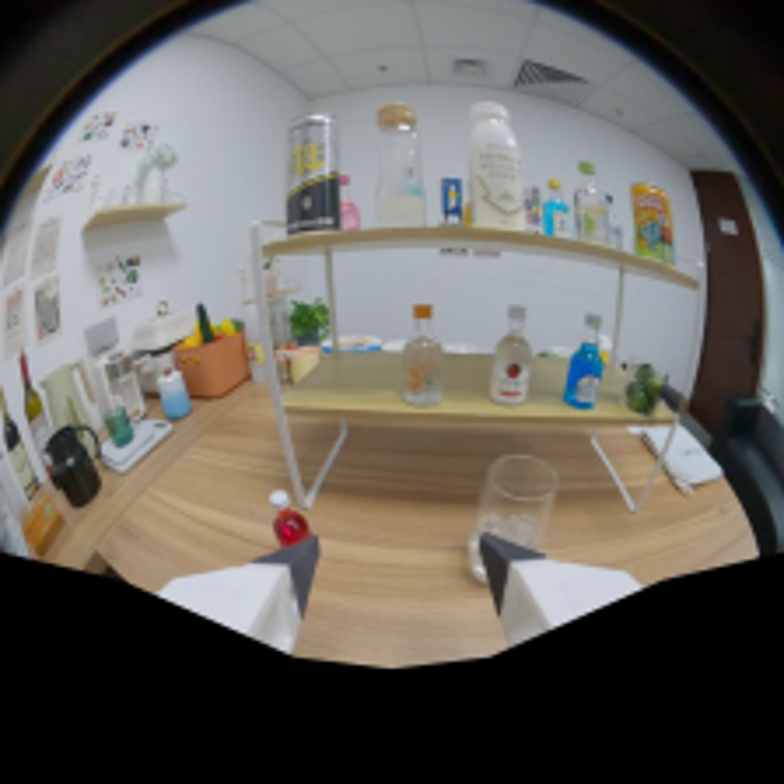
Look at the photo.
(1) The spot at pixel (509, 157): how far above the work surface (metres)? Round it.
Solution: It's 0.40 m up.
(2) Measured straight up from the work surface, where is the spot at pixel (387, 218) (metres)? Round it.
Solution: It's 0.34 m up.
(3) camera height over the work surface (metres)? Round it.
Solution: It's 0.30 m up.
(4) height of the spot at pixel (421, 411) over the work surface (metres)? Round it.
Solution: It's 0.16 m up.
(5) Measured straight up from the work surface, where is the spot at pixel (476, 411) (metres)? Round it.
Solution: It's 0.16 m up.
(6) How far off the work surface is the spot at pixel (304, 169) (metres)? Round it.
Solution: It's 0.40 m up.
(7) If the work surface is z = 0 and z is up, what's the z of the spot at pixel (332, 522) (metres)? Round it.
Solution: Its height is 0.00 m.
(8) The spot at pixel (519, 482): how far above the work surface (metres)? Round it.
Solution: Its height is 0.11 m.
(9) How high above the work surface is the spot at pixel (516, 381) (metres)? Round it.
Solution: Its height is 0.19 m.
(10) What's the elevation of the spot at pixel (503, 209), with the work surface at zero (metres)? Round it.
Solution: Its height is 0.35 m.
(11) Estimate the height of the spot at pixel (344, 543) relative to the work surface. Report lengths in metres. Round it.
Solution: It's 0.00 m up.
